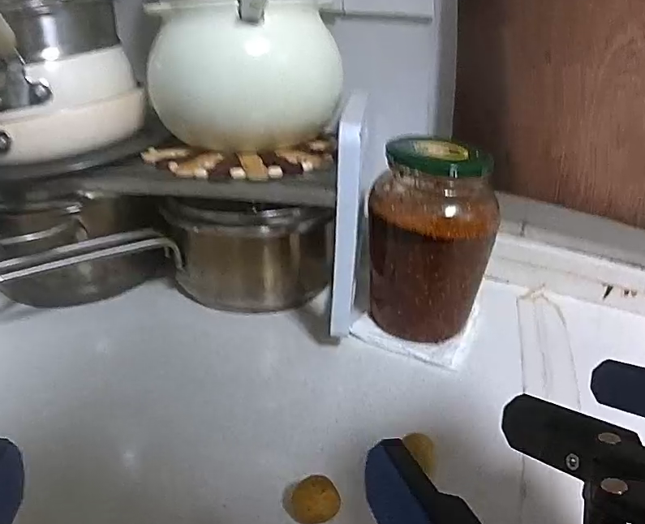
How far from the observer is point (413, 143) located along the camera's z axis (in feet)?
1.217

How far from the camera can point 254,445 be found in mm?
290

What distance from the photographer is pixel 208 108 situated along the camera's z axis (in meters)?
0.348

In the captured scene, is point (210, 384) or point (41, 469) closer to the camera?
point (41, 469)

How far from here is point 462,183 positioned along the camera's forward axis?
13.41 inches

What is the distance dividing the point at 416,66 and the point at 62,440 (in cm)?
43.4

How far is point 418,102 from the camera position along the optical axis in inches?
18.23

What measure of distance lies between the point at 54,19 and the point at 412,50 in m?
0.318

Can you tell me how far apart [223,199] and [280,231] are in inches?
1.94

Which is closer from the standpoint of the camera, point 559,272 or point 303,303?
point 303,303

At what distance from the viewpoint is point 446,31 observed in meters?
0.423

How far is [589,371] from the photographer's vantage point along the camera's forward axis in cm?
37.7

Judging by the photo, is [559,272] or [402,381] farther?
[559,272]

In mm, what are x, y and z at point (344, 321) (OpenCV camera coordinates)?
(16, 43, 363)

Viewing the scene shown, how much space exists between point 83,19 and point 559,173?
43.6cm

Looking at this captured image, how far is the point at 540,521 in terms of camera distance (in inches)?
9.78

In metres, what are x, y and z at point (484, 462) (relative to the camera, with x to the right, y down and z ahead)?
(0.110, 0.122, 0.290)

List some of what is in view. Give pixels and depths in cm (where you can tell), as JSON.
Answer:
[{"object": "rack", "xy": [350, 212], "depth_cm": 32.2}, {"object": "wooden cutting board", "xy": [588, 27]}]
